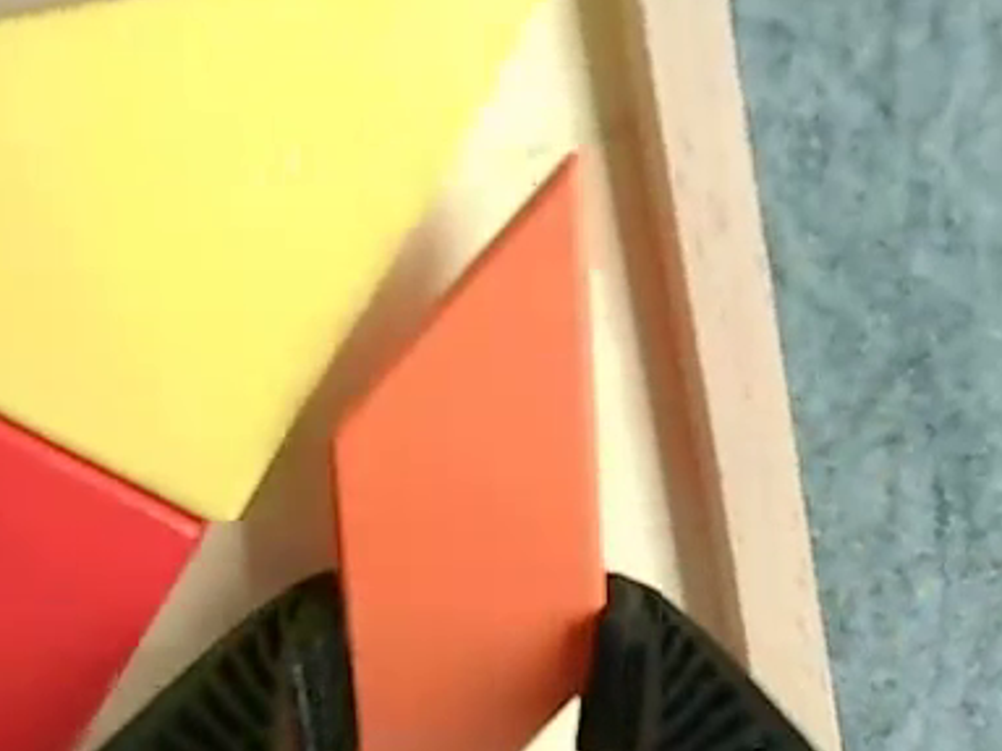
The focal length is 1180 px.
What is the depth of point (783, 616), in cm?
13.8
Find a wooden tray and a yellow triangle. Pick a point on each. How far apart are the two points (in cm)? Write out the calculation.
Wooden tray: pixel (618, 74), depth ~ 12.4 cm
Yellow triangle: pixel (119, 218), depth ~ 10.8 cm
Offset across the image ~ 5.0 cm
Depth offset = 12.4 - 10.8 = 1.6 cm
Straight-line distance = sqrt(offset across the image**2 + depth offset**2) = sqrt(5.0**2 + 1.6**2) = 5.2 cm
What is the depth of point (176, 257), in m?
0.110
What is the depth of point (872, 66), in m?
0.134
